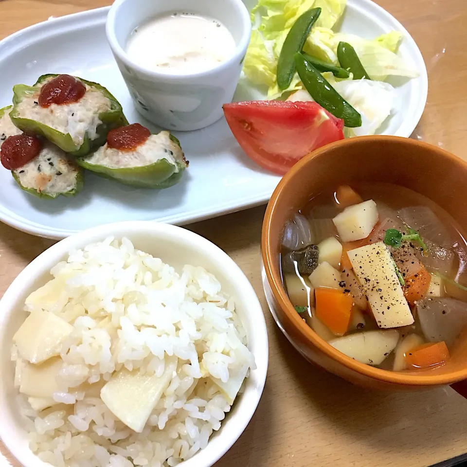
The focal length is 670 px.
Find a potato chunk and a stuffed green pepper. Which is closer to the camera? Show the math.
Potato chunk: pixel (367, 345), depth ≈ 30.3 cm
Stuffed green pepper: pixel (67, 112), depth ≈ 34.7 cm
Depths: 30.3 < 34.7
Closer: potato chunk
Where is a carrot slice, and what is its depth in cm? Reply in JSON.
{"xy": [427, 355], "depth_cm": 30.1}
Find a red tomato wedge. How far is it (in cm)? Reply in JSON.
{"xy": [280, 131], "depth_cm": 37.3}
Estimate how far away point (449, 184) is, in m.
0.318
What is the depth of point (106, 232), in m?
0.304
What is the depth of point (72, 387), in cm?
27.1
